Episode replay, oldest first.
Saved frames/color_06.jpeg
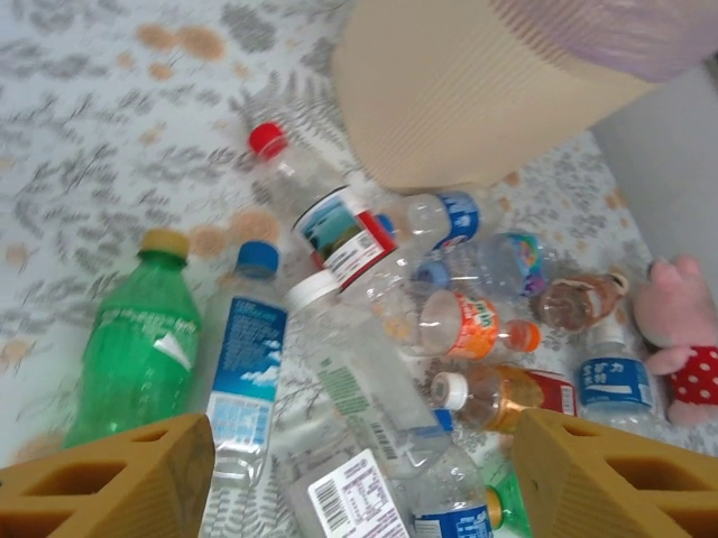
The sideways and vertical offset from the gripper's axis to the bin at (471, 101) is 85 millimeters right and 44 millimeters up.
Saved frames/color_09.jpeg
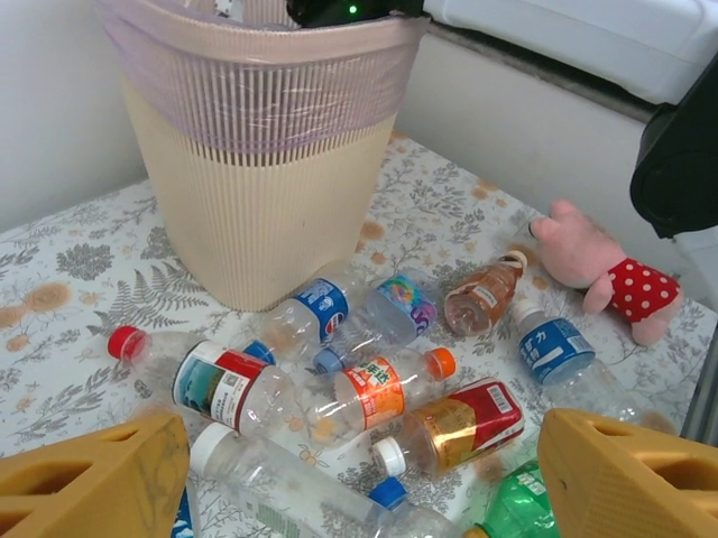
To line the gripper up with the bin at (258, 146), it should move 76 millimeters left and 14 millimeters up.
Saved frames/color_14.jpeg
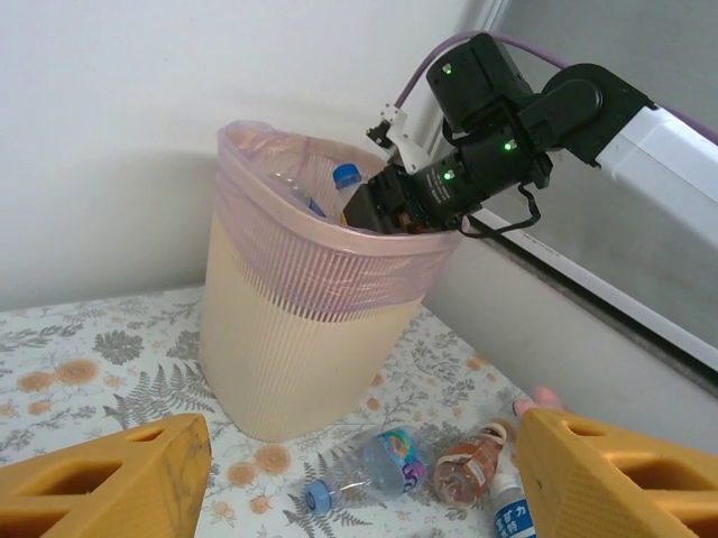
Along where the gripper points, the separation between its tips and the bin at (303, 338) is 296 millimeters.
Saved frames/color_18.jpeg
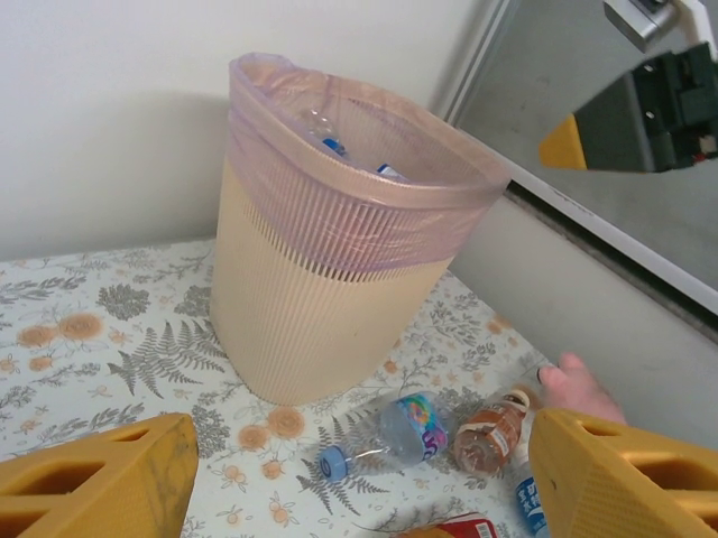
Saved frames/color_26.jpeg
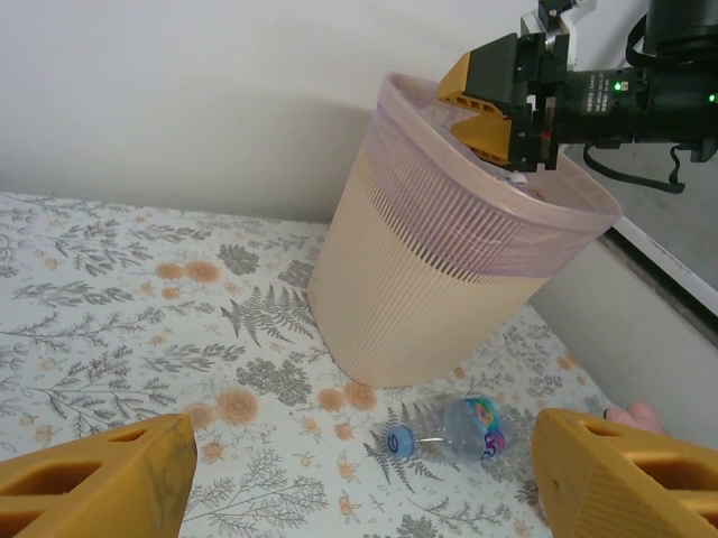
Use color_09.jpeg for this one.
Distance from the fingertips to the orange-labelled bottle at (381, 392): 299 millimeters.
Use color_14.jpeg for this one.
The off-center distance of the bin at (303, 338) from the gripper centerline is 55 millimeters left.
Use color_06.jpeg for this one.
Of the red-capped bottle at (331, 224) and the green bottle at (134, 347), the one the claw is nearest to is the green bottle.
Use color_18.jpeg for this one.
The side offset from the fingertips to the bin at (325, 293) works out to 30 millimeters left.
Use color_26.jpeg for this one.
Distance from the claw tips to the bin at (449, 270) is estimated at 332 millimeters.
